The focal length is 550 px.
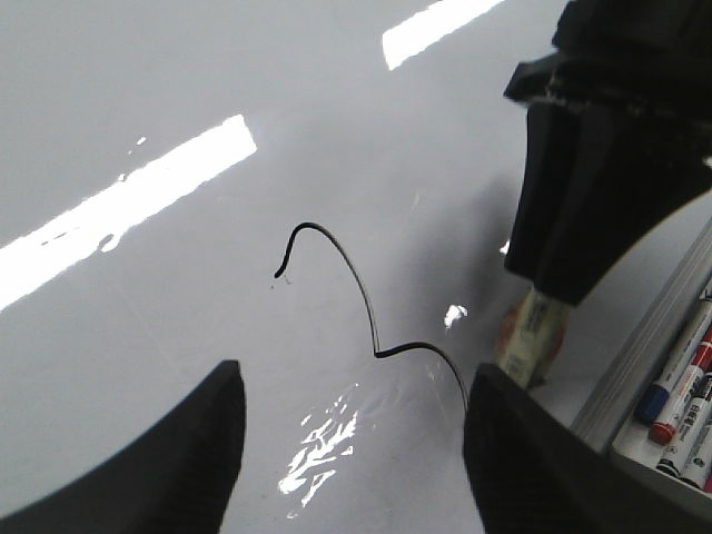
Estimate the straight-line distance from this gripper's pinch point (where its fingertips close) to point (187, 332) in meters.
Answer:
0.139

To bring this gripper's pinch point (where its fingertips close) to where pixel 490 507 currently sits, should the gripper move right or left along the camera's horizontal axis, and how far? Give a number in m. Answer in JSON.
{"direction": "right", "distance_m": 0.024}

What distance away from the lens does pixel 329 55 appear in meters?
0.333

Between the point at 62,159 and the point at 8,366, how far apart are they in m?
0.093

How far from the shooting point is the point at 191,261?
24.9 centimetres

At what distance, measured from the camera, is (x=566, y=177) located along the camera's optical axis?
0.739ft

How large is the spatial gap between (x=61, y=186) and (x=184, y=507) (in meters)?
0.205

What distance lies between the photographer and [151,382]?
0.222m

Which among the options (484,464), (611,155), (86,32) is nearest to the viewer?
(484,464)

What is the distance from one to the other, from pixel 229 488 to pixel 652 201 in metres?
0.177

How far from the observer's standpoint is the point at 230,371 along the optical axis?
0.108 m

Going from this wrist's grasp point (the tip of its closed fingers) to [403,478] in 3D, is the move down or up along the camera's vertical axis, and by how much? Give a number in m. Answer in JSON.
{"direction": "down", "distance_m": 0.069}

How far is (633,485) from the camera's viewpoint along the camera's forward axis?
0.073 m

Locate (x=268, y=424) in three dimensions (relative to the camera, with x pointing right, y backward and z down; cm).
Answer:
(-3.7, -23.1, 7.5)

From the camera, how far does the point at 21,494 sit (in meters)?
0.195

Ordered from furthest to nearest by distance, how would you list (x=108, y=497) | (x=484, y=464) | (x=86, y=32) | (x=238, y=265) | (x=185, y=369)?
(x=86, y=32) → (x=238, y=265) → (x=185, y=369) → (x=484, y=464) → (x=108, y=497)

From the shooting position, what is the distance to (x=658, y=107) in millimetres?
188

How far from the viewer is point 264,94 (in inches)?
11.91

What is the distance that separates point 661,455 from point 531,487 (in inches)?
16.52

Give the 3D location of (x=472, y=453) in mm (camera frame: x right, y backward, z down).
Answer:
(23, -109, 41)

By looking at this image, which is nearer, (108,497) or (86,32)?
(108,497)

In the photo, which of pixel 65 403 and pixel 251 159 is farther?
pixel 251 159

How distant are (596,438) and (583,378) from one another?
0.106 feet

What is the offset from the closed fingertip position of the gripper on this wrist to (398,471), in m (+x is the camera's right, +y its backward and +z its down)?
(0.019, -0.125, 0.066)

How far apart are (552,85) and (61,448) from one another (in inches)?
9.31

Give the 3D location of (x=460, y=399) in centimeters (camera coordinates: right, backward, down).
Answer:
(5.0, -26.5, 7.5)

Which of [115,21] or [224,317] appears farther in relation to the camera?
[115,21]
